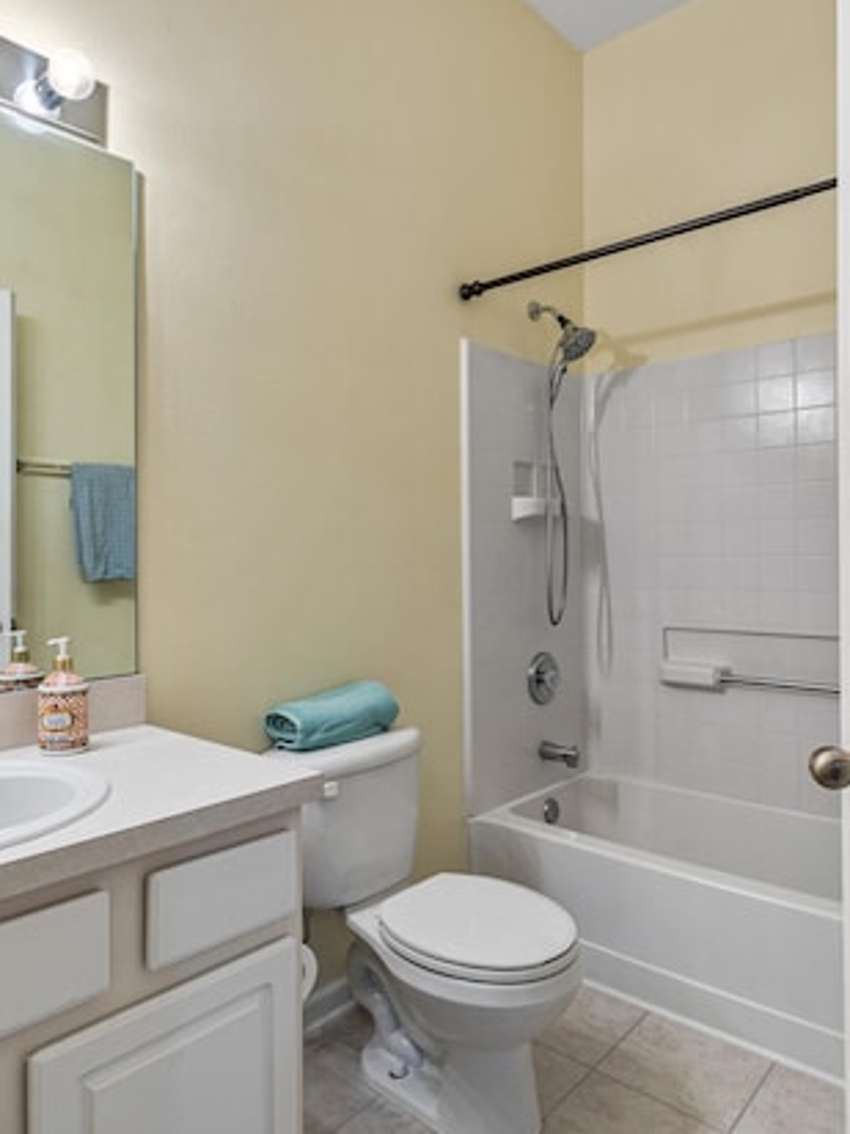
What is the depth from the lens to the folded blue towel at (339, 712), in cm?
172.9
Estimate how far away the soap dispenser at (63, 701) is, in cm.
127.0
